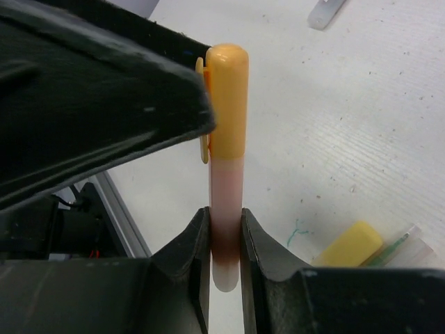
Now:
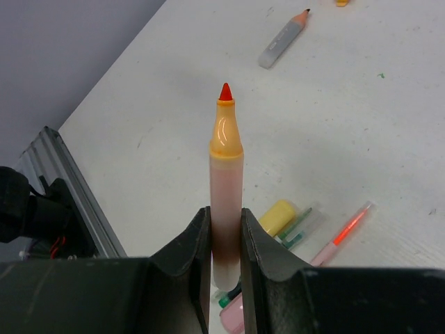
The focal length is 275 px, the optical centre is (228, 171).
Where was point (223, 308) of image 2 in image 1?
out of view
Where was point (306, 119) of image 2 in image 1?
[387, 98]
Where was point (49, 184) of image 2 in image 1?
[79, 190]
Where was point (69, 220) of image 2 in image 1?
[102, 231]
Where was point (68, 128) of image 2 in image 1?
hidden
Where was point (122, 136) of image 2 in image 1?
hidden
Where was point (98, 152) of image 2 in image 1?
hidden
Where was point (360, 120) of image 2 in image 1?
out of view
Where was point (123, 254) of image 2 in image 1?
hidden
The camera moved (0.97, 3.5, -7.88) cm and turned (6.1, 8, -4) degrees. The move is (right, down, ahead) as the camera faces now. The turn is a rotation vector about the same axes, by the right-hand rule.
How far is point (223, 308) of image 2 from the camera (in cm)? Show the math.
In image 1: out of view, so can't triangulate
Depth by eye: about 28.0 cm
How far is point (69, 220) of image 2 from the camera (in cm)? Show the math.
In image 1: (102, 231)
Lens distortion: small
With the camera's turn undone = (102, 231) rotated by (-6.1, -8, 4) degrees = (42, 257)
Parallax in y = 257 - 220 = 37 px
Pixels from centre = 257 - 171 = 86 px
Depth = (focal length * move down - pixels from centre * move ahead) / parallax = (275 * 3.5 - 86 * (-7.88)) / 37 = (962.5 - (-677.68)) / 37 = 1640.18 / 37 = 44.3 cm
